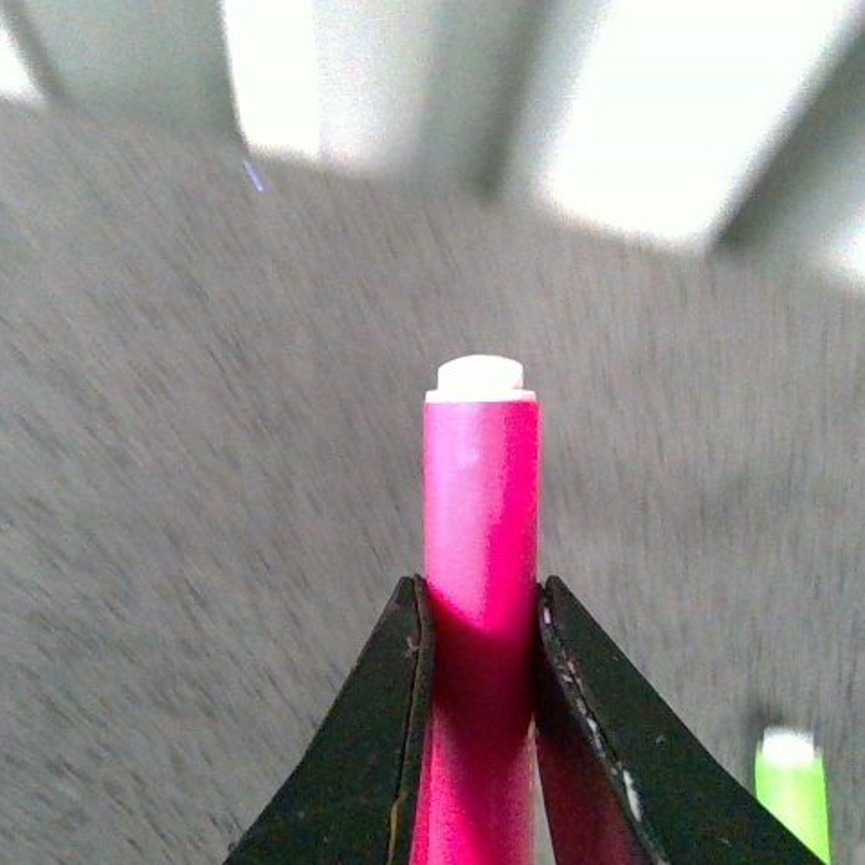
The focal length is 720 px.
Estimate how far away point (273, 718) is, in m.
0.166
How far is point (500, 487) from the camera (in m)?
0.087
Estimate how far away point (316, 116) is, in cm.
22.9
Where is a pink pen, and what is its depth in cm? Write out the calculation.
Position in the image: (482, 418)
Edges: (432, 609), (531, 611)
Size in the image = sqrt((531 - 432)**2 + (611 - 609)**2) = 99 px
Physical size ~ 1.2 cm
Distance from the camera = focal length * physical size / size in the image = 720 * 1.2 / 99 = 8.7 cm
